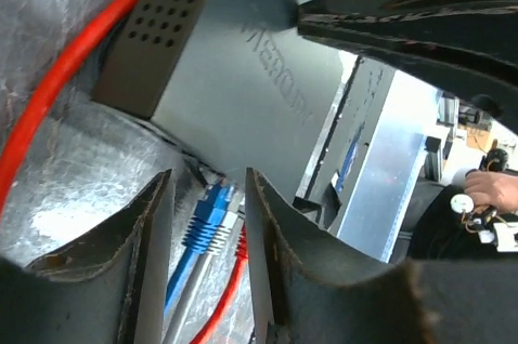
> What distance is the blue plug located at (208, 223) from the camera at? Round it.
19 cm
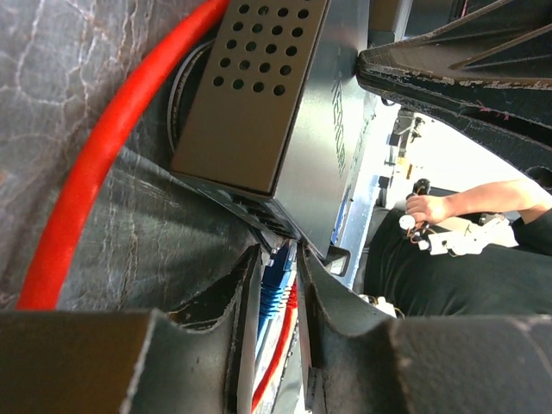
> What distance is the blue plug located at (278, 274) from the camera at? Round it.
15 cm
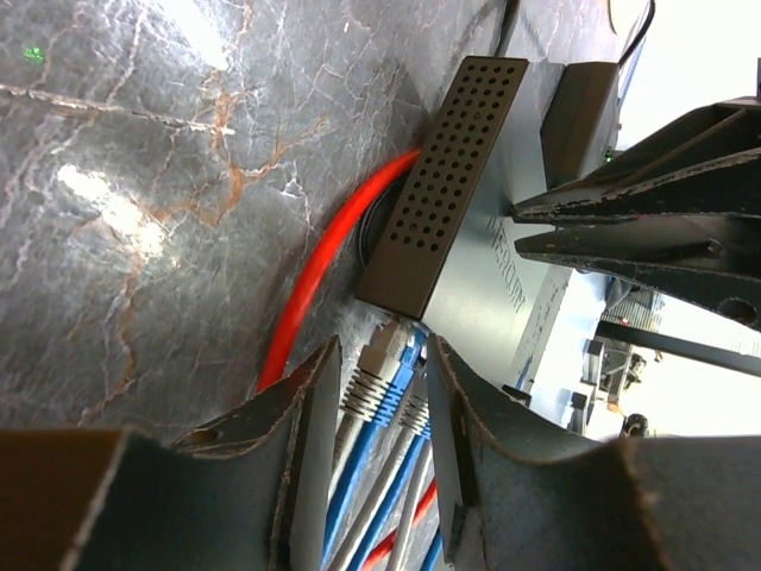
> What distance is the blue plug located at (390, 391) from the camera at? Round it.
16 cm
